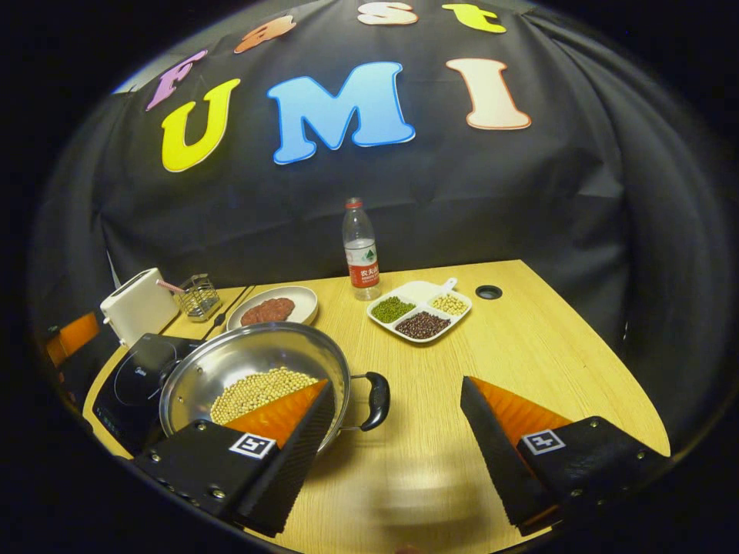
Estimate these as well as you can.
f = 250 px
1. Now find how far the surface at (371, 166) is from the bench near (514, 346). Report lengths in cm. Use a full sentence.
The bench near (514, 346) and the surface at (371, 166) sit about 50.3 cm from each other.
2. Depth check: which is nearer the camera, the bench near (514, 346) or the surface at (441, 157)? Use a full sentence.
Comparing the bench near (514, 346) and the surface at (441, 157), the smaller distance from the camera belongs to the bench near (514, 346).
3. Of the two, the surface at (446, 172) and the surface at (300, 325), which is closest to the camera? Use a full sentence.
Comparing the surface at (446, 172) and the surface at (300, 325), the smaller distance from the camera belongs to the surface at (300, 325).
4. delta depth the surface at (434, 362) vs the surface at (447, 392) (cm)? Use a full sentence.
The offset in depth of the surface at (434, 362) relative to the surface at (447, 392) is 5.5 cm.
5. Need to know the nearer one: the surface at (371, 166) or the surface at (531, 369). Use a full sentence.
For the surface at (371, 166) versus the surface at (531, 369), closer to the camera is the surface at (531, 369).
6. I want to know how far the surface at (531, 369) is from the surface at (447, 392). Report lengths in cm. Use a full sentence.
The estimated distance from the surface at (447, 392) to the surface at (531, 369) is 12.1 cm.
